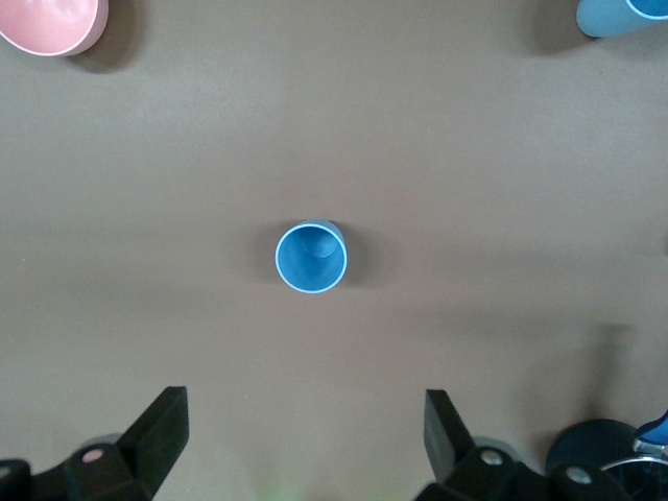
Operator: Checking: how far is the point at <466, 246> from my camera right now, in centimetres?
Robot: Roughly 53.4 centimetres.
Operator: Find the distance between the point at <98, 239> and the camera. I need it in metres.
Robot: Roughly 0.561 metres.
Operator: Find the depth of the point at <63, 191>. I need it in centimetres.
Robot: Roughly 54.7 centimetres.
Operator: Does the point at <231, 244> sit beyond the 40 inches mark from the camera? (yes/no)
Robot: No.
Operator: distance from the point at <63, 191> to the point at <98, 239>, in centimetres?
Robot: Roughly 7.8 centimetres.
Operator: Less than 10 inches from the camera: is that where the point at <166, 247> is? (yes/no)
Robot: No.
